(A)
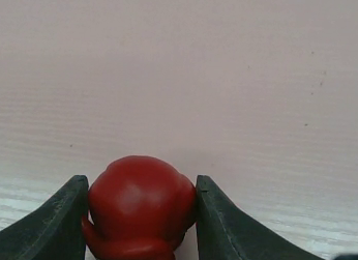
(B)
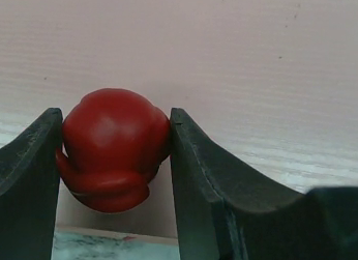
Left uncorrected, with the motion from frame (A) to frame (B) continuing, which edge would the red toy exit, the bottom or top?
top
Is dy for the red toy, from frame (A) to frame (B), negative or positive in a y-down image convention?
negative
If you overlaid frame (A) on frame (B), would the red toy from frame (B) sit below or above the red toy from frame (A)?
above
